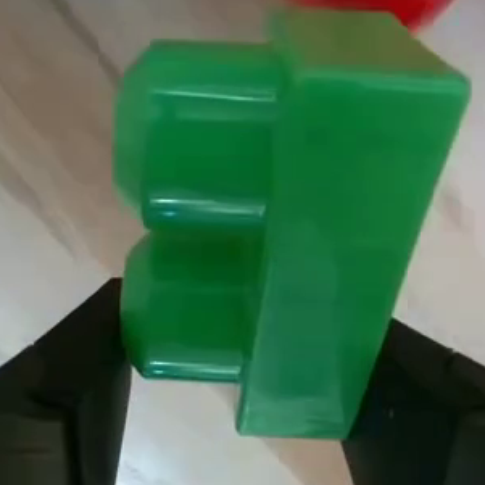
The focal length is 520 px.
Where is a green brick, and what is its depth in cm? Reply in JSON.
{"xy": [289, 213], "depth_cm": 6.2}
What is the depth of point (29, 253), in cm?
14.0
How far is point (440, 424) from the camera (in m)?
0.06
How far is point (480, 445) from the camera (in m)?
0.06
